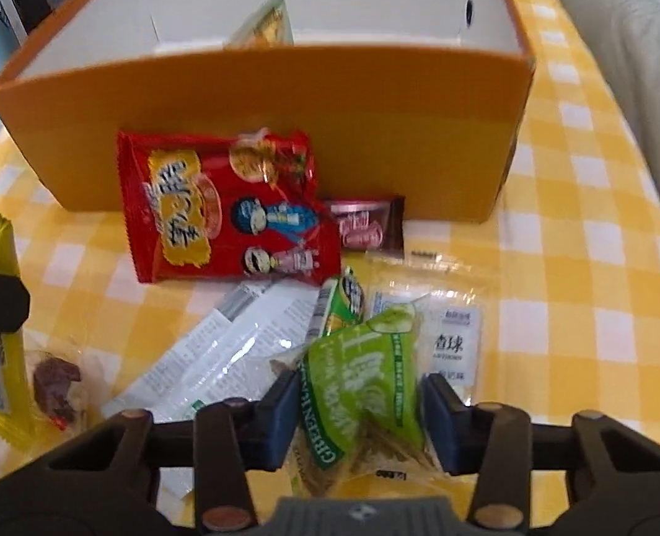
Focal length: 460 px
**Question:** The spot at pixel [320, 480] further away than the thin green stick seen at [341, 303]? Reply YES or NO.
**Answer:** NO

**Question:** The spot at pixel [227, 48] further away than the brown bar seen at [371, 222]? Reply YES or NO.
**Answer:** NO

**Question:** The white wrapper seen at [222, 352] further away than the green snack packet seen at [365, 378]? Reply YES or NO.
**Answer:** YES

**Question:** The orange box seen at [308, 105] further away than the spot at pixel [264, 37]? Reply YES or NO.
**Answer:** NO

